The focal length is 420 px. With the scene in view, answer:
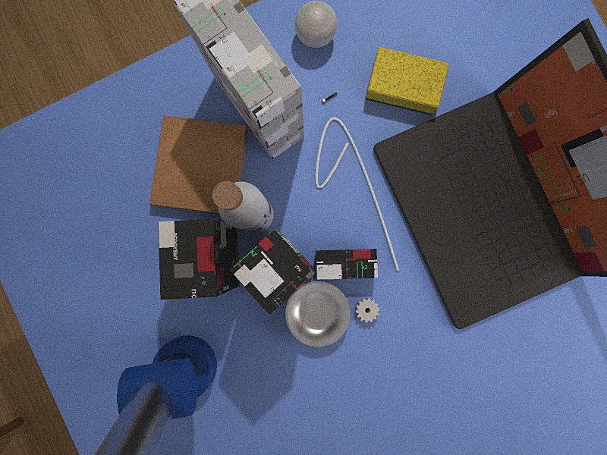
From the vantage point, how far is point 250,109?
473 mm

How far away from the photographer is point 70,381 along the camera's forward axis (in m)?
0.67

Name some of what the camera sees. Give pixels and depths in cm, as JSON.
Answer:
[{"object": "bowl", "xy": [318, 314], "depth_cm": 66.2}, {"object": "box", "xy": [196, 162], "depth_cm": 66.2}, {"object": "gear", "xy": [371, 311], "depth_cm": 64.9}]

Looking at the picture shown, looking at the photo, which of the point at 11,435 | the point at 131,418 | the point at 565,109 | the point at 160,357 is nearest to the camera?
the point at 131,418

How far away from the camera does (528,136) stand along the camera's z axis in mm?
635

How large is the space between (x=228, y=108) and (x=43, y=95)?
1127 millimetres

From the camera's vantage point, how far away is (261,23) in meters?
0.70

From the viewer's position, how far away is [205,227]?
1.678 feet

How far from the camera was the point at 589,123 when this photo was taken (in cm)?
52.6

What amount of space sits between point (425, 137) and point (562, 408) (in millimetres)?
472

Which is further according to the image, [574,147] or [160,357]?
[160,357]

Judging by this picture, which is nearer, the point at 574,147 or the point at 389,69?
the point at 574,147

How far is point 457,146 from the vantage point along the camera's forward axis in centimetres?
66.5

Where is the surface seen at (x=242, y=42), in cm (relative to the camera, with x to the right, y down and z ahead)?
(-6.9, -21.1, 47.7)

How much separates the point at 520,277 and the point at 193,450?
575 millimetres

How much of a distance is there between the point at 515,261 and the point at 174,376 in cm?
52.3

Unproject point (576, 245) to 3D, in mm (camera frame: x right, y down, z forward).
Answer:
(411, 27, 634)

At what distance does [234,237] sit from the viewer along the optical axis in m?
0.64
